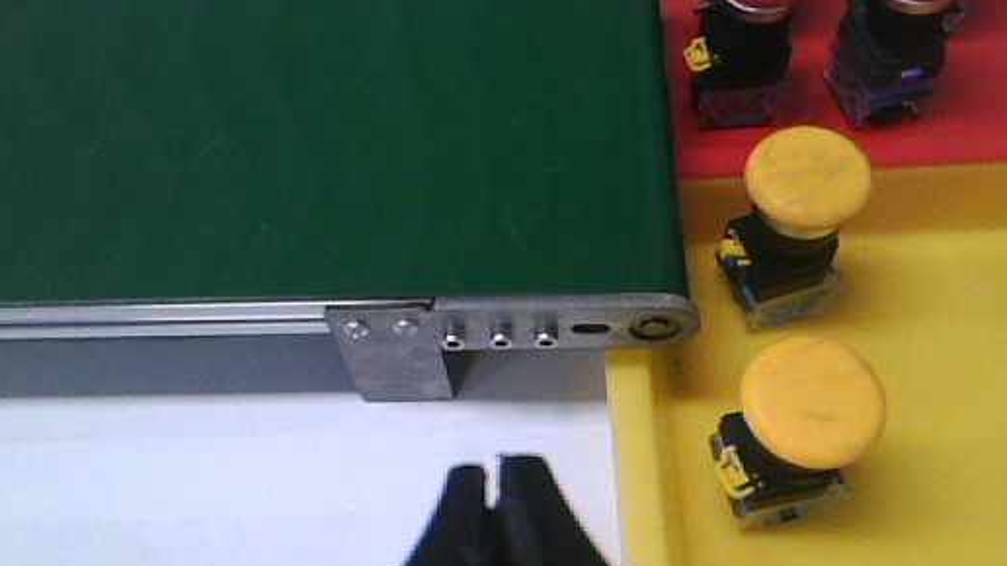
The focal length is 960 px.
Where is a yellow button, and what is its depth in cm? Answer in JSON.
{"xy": [814, 399], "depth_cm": 26.2}
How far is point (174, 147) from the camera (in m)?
0.33
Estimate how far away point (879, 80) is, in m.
0.37
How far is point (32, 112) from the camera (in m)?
0.34
